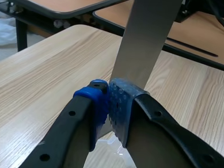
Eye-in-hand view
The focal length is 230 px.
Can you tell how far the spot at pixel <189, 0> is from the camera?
99.5 centimetres.
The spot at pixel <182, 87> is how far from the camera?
50.3 centimetres.
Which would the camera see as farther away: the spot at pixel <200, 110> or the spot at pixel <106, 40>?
The spot at pixel <106, 40>.
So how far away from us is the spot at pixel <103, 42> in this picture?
62.8 centimetres.
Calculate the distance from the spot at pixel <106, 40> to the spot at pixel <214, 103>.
31.9 centimetres.
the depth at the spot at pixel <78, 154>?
8.6 centimetres.
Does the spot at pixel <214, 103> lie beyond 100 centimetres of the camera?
No.
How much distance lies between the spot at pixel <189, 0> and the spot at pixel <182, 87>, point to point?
64.0 centimetres.
